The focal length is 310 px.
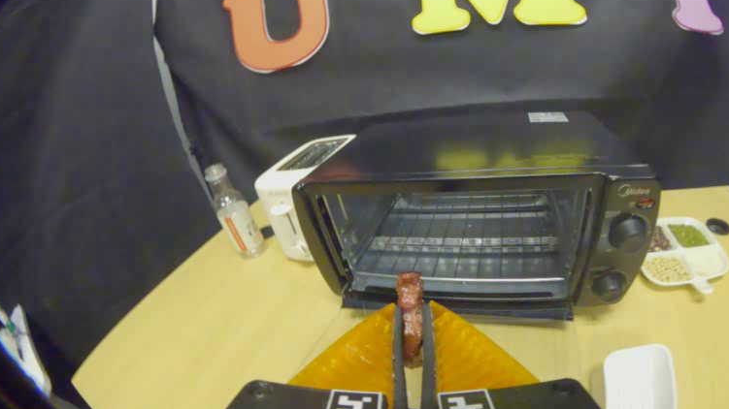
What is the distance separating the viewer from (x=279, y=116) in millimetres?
696

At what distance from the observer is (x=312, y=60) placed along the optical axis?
0.602 meters

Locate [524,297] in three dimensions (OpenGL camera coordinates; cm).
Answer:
(16.3, -11.6, -28.4)

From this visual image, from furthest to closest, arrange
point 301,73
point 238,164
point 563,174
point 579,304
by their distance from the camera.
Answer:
point 238,164
point 301,73
point 579,304
point 563,174

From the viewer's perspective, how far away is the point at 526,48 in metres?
0.452

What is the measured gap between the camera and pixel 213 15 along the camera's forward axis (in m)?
0.604

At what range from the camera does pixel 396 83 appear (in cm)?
57.5

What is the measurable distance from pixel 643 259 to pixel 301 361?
1.251ft

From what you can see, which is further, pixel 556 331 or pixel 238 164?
pixel 238 164

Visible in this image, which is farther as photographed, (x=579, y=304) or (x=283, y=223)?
(x=283, y=223)

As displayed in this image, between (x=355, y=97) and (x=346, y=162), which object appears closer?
(x=346, y=162)

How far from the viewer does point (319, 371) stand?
0.087 meters

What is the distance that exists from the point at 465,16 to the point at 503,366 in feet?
2.025

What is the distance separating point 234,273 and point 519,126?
1.687 feet

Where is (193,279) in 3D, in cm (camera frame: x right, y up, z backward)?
(-32.5, -16.3, -50.5)

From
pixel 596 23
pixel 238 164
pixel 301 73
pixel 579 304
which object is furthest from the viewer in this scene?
pixel 238 164

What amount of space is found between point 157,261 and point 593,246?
38.63 inches

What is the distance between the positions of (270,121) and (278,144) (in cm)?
6.8

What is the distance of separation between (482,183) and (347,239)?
178mm

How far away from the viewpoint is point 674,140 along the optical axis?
0.402m

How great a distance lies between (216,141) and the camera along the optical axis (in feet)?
2.617

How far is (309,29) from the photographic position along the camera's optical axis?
1.856ft

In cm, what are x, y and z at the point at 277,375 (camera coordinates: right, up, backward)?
(-11.1, -22.8, -30.1)
